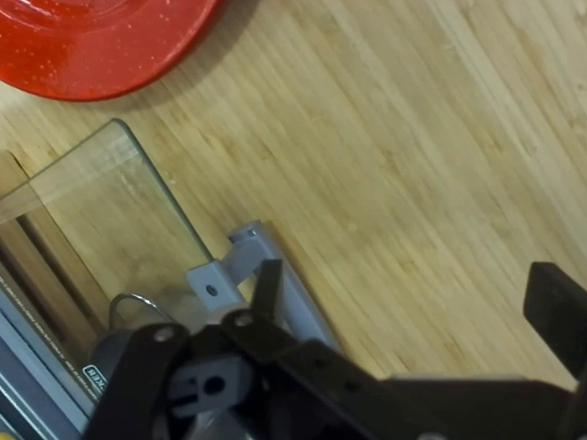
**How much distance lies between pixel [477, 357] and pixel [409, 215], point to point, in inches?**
approximately 3.9 in

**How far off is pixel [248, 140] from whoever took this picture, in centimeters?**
approximately 26.1 cm

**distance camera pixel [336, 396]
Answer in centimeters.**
approximately 8.1 cm

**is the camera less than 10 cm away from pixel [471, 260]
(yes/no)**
no

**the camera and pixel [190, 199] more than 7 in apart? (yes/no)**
yes

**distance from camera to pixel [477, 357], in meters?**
approximately 0.263 m

